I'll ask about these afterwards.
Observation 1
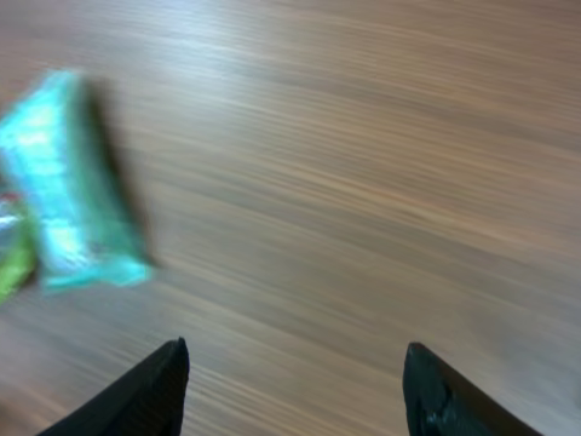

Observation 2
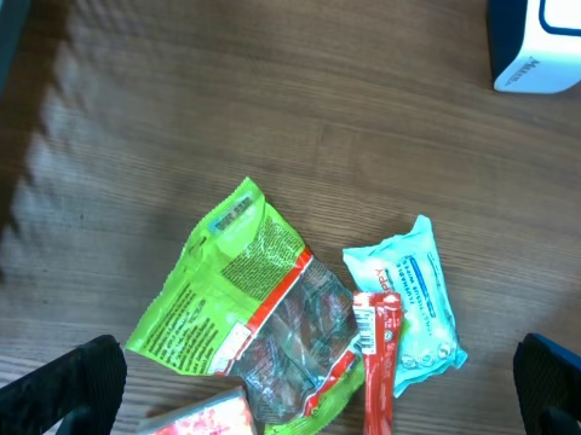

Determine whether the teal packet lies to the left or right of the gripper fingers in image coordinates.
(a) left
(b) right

b

